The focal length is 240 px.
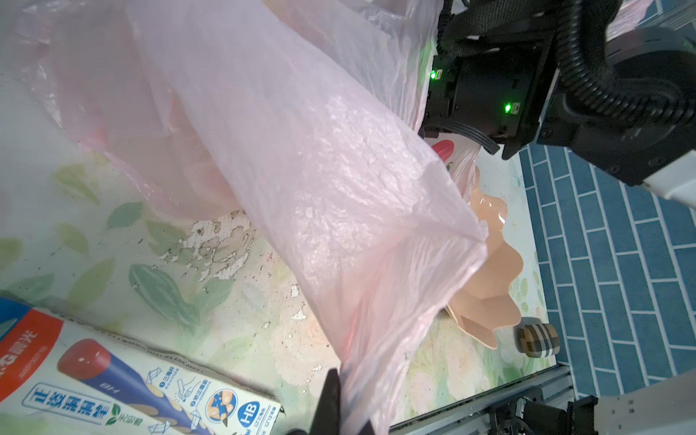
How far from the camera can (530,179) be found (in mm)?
772

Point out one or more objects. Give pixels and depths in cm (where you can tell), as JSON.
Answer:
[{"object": "film", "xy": [301, 150]}, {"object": "pencil box", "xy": [112, 380], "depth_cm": 16.2}, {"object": "peach scalloped plate", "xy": [489, 286], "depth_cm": 42.4}]

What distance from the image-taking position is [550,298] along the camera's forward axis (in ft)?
2.277

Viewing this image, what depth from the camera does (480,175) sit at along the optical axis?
1.840 ft

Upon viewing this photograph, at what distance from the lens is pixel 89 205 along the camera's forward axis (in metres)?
0.183

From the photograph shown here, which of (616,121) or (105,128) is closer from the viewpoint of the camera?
(616,121)

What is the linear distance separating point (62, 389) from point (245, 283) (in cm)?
12.6

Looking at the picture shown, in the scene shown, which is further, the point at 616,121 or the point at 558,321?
the point at 558,321

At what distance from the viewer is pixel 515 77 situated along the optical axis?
15.6cm

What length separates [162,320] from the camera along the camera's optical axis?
19.4 cm

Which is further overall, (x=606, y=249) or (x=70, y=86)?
(x=606, y=249)

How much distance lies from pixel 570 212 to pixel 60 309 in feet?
3.251

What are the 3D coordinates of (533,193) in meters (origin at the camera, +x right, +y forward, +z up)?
(0.610, 0.762, 0.130)

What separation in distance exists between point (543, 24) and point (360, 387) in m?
0.199

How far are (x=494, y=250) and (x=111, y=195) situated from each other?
1.723 feet

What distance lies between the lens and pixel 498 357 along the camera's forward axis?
0.464 m

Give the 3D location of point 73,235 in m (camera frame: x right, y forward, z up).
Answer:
(-0.191, 0.176, 0.003)

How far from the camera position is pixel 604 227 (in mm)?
621
